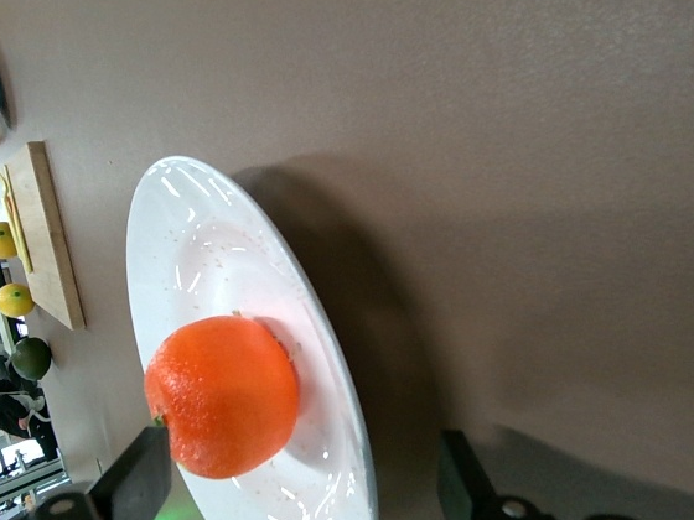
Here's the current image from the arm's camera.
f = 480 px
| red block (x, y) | red block not visible |
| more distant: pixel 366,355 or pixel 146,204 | pixel 146,204 |
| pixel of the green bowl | no green bowl in this image |
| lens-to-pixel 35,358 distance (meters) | 0.92 |
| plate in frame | 1 |
